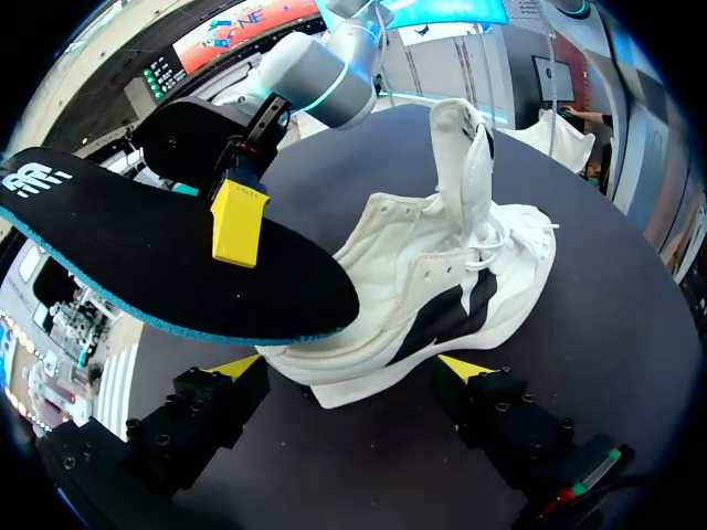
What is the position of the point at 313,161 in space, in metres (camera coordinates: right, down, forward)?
(-0.102, -0.292, 0.575)

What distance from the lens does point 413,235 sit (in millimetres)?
174

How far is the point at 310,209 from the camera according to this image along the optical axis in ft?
1.330

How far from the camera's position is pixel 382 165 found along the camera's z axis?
435 mm

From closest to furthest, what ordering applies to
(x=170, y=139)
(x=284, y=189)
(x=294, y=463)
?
1. (x=170, y=139)
2. (x=294, y=463)
3. (x=284, y=189)

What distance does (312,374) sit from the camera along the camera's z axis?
132 millimetres

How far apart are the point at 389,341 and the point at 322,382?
55 mm

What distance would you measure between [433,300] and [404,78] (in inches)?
205.81

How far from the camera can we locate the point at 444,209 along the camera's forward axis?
0.157m

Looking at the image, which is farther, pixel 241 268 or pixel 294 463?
pixel 294 463

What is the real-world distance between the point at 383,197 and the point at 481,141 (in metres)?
0.081

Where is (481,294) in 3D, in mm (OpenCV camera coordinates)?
(89, 16, 143)

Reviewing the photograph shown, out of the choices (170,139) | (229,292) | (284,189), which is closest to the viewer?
(229,292)

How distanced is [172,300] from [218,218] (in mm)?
46

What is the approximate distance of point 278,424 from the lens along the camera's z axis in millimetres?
182

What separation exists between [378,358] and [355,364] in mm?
14

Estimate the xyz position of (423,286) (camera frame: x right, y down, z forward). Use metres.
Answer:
(0.038, 0.008, 0.119)

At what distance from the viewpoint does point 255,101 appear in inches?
7.48

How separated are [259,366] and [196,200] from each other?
0.294 feet

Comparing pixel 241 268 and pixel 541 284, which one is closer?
pixel 241 268

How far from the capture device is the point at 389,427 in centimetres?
15.6

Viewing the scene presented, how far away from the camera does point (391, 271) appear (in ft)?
0.620

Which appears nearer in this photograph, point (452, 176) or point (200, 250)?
point (200, 250)
